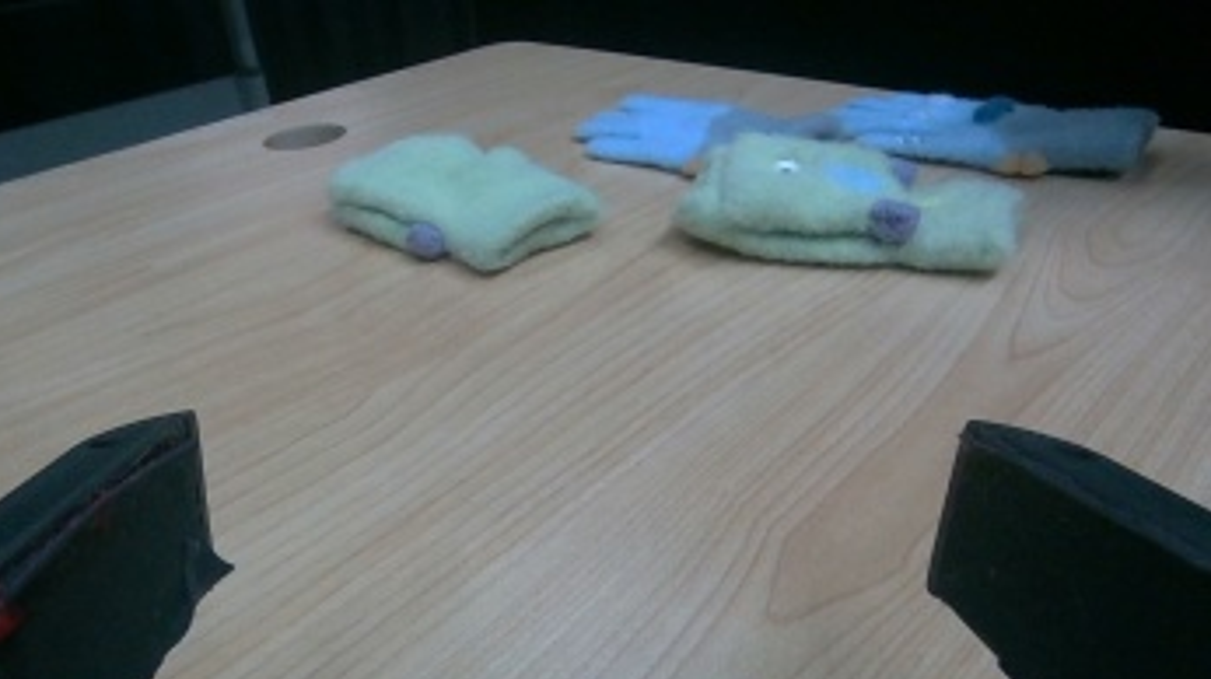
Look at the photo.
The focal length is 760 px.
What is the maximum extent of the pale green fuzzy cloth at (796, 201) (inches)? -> ~4.3 in
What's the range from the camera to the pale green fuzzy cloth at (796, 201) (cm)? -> ~26.6 cm
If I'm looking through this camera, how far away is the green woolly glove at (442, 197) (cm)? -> ~30.4 cm
